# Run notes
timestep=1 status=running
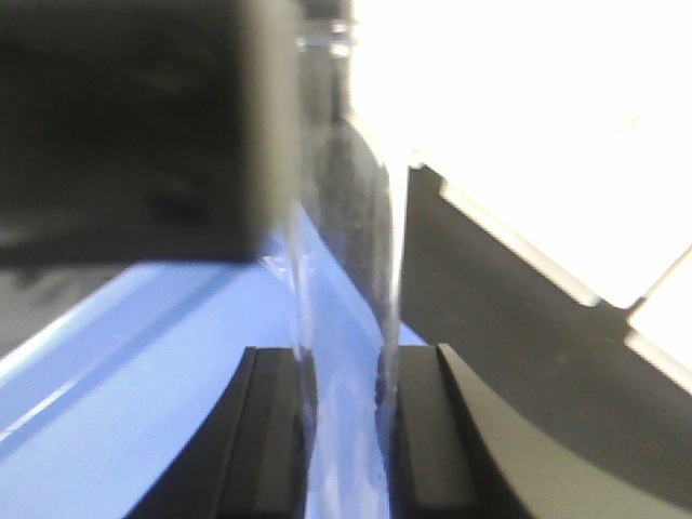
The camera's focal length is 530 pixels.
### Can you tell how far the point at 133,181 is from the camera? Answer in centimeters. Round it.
7 cm

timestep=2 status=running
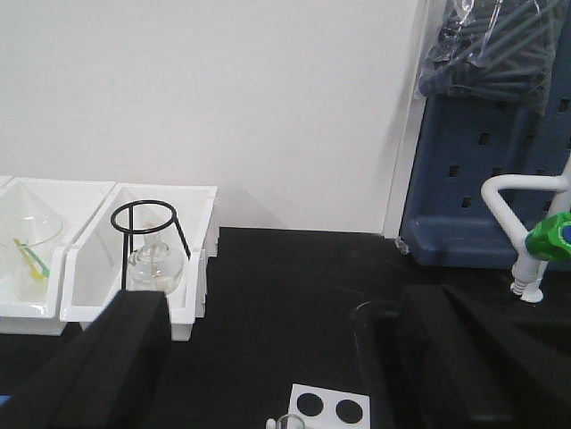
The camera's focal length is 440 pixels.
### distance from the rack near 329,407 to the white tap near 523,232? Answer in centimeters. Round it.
27 cm

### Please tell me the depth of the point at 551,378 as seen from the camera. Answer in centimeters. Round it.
7 cm

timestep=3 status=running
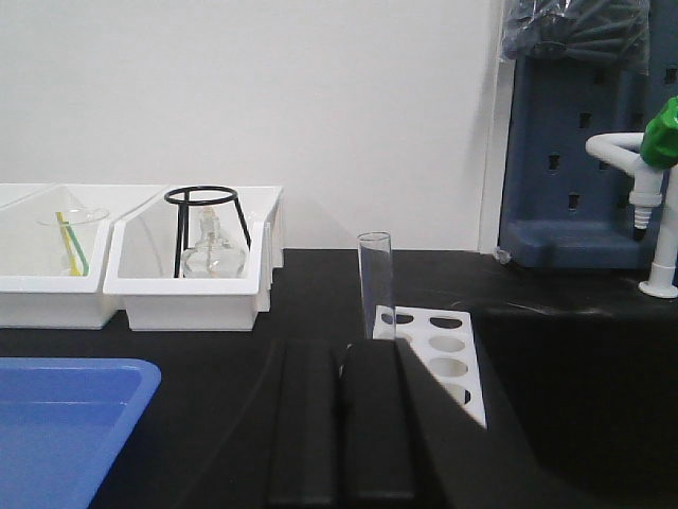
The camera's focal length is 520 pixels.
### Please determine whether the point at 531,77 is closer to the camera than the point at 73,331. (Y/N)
N

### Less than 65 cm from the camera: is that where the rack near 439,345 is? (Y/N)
Y

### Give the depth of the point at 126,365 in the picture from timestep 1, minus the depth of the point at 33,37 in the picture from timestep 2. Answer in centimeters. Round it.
-32 cm

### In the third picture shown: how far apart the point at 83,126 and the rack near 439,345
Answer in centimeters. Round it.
65 cm

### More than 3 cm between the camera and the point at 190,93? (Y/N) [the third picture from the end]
Y

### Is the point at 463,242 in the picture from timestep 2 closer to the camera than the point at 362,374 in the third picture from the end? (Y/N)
N

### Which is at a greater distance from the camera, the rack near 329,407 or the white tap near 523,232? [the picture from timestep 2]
The white tap

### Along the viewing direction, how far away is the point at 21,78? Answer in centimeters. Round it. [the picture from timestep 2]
67 cm

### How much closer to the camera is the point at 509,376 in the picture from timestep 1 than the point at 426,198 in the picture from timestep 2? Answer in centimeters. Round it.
39 cm

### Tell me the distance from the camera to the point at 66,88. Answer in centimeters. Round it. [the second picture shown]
68 cm

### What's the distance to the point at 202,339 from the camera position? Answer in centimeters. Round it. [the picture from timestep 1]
34 cm

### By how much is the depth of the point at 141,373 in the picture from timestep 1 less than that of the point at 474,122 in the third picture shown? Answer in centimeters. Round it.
42 cm

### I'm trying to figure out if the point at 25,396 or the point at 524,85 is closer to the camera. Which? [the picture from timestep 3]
The point at 25,396

